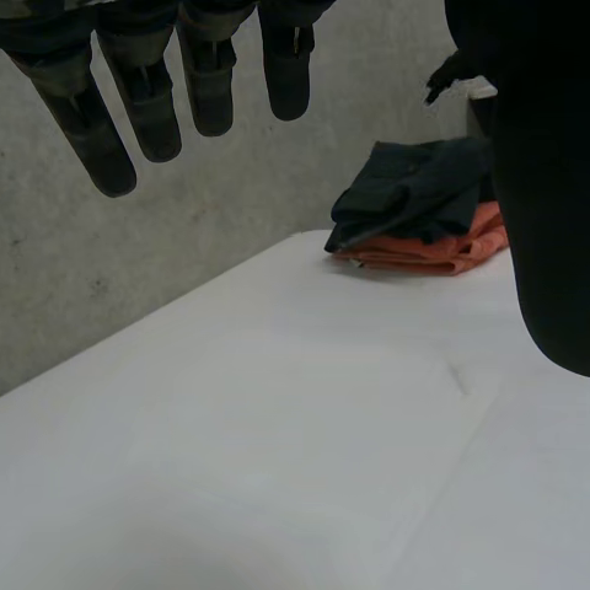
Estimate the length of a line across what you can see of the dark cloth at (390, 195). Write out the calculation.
True size ≈ 18.4 cm
Opposite edges: (339, 198), (481, 190)
Apparent size = √((481 - 339)² + (198 - 190)²) = 142 px
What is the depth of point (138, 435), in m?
0.431
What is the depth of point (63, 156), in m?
0.633
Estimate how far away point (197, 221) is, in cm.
80.8
